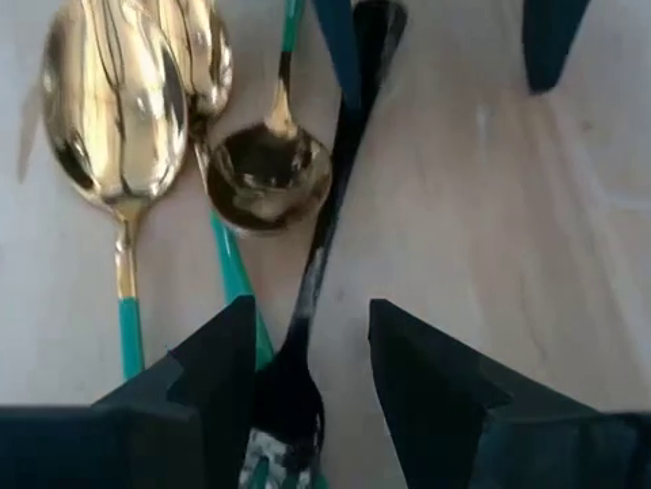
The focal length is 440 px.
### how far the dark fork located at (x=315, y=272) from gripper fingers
0.7 in.

